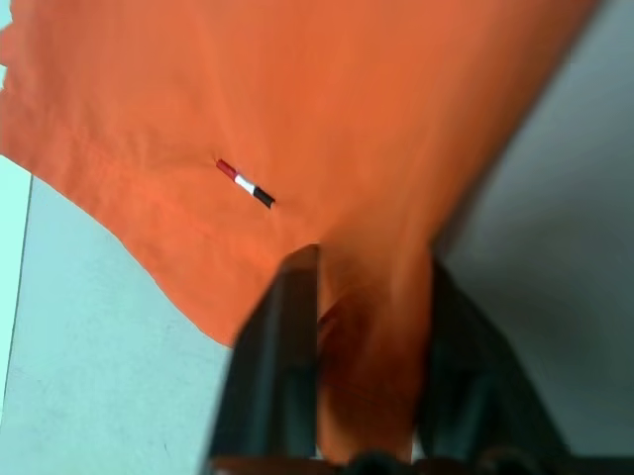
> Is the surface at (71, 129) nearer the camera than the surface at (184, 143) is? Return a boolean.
false
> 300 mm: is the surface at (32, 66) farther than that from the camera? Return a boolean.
false
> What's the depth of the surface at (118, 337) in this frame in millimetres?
175 mm
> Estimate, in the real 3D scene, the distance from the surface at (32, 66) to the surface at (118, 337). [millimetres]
126 mm
